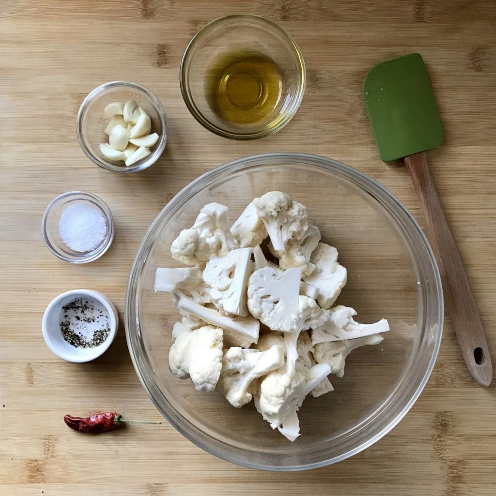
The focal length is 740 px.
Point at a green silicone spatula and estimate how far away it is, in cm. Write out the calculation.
Location: (410, 143)
Opposite edges: (388, 61), (484, 383)
Span in pixels = √((484 - 388)² + (383 - 61)²) = 336 px
Actual span ≈ 28.0 cm
Distance from the camera = focal length × actual span / span in pixels = 740 × 28.0 / 336 = 61.7 cm
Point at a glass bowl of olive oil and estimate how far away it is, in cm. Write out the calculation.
Location: (242, 77)
Opposite edges: (195, 34), (290, 119)
Span in pixels = √((290 - 195)² + (119 - 34)²) = 127 px
Actual span ≈ 10.8 cm
Distance from the camera = focal length × actual span / span in pixels = 740 × 10.8 / 127 = 62.9 cm
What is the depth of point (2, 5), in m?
0.625
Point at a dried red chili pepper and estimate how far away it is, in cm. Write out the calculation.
Location: (98, 422)
Opposite edges: (66, 424), (161, 422)
Span in pixels = √((161 - 66)² + (424 - 422)²) = 95 px
Actual span ≈ 7.9 cm
Distance from the camera = focal length × actual span / span in pixels = 740 × 7.9 / 95 = 61.5 cm
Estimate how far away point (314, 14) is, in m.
0.623
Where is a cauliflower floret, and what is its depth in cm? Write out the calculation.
Location: (225, 322)
Opposite edges: (172, 300), (257, 338)
Span in pixels = √((257 - 172)² + (338 - 300)²) = 93 px
Actual span ≈ 7.2 cm
Distance from the camera = focal length × actual span / span in pixels = 740 × 7.2 / 93 = 57.3 cm
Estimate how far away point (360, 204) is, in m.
0.615
